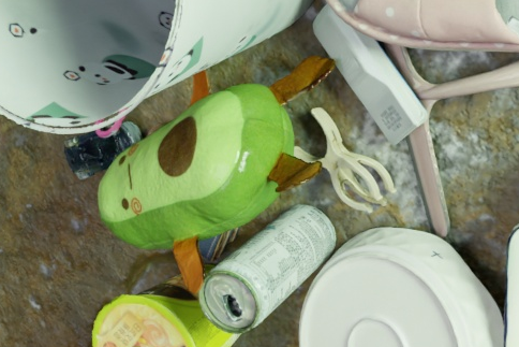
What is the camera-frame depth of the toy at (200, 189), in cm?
80.9
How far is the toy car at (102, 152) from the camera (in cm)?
95.1
